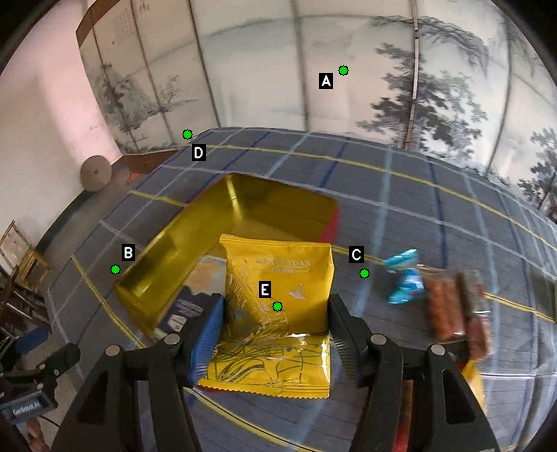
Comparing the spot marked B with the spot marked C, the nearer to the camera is the spot marked C.
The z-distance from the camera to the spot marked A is 0.644 m.
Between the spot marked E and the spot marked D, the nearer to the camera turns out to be the spot marked E.
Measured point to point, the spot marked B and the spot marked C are 0.362 m apart.
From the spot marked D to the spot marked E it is 1.461 m.
